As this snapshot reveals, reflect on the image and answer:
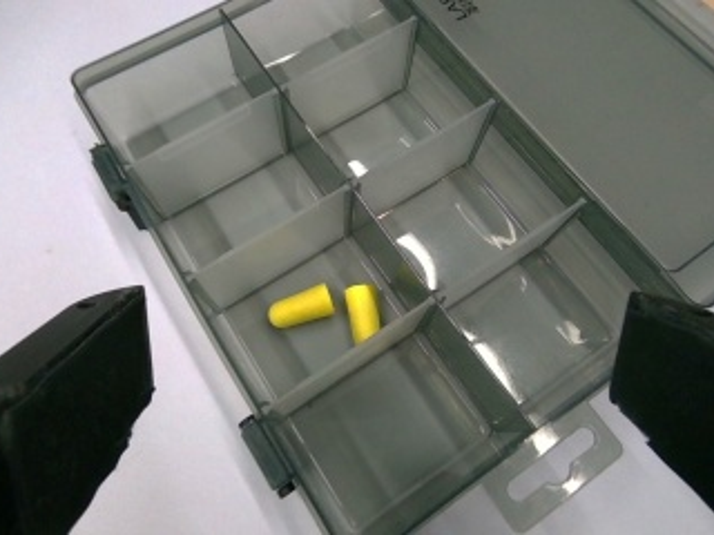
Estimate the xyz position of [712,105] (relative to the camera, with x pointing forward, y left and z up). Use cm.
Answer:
(22.7, -16.0, 7.3)

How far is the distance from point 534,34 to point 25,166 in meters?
0.247

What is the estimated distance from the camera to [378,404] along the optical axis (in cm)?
18.1

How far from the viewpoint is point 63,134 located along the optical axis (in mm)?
216

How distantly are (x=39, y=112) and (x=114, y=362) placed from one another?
0.669ft

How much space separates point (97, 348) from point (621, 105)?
0.788 ft

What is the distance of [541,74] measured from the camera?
0.231 metres

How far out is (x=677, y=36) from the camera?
23.7cm

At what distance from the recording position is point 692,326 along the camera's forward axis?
7.4 centimetres

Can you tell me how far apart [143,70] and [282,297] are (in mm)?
105

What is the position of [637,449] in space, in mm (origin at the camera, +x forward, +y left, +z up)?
(181, -102, -66)

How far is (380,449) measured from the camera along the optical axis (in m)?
0.176

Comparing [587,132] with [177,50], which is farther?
[587,132]

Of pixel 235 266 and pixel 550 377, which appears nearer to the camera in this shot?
pixel 235 266

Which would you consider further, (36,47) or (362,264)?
(36,47)

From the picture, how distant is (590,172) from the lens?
0.710 feet

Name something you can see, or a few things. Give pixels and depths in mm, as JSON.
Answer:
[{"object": "box", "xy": [228, 143], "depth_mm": 185}]

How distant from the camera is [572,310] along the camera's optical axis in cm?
19.7
